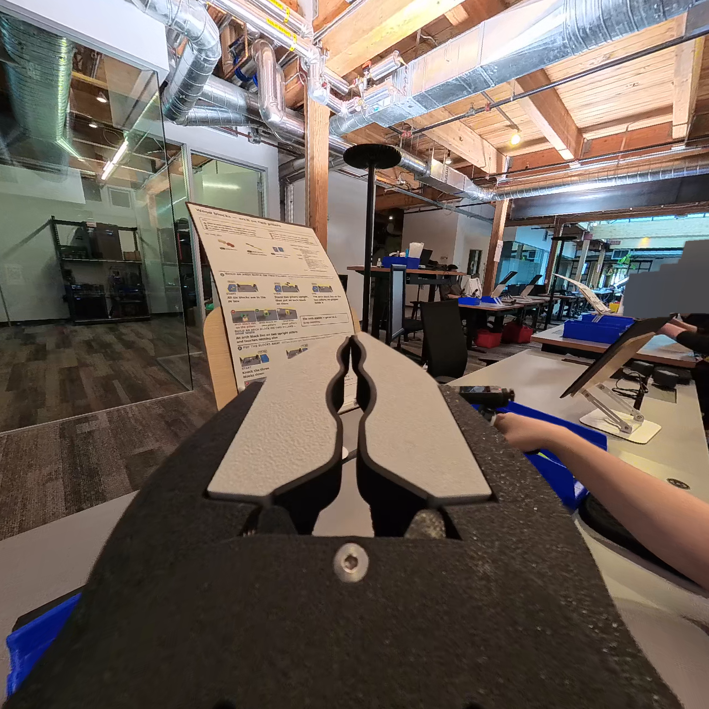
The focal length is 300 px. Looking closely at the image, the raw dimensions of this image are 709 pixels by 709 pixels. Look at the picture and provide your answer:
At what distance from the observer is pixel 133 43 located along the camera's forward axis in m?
1.932

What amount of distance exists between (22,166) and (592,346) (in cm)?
775.4

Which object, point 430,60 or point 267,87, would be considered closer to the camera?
point 430,60

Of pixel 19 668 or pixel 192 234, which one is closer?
pixel 19 668

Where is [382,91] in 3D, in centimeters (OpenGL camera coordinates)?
(24.0, 223.6, -252.4)

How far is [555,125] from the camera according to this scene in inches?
157.14

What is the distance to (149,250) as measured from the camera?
3.886 meters

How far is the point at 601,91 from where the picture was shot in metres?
3.721

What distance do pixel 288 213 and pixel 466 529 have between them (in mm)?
5306

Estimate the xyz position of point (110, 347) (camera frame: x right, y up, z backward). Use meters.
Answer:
(-3.316, 0.093, -4.051)

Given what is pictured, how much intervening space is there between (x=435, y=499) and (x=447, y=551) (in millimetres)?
13

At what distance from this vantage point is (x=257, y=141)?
11.910ft

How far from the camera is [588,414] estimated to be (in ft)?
3.402

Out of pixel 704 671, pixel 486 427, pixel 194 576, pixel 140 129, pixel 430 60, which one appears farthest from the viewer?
pixel 140 129

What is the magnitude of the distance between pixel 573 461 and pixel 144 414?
269.6 cm

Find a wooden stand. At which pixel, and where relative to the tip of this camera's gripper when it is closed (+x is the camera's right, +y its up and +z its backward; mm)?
[220,357], offset (-214, -12, -333)

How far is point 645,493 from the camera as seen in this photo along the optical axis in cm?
38.2

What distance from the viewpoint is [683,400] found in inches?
47.84
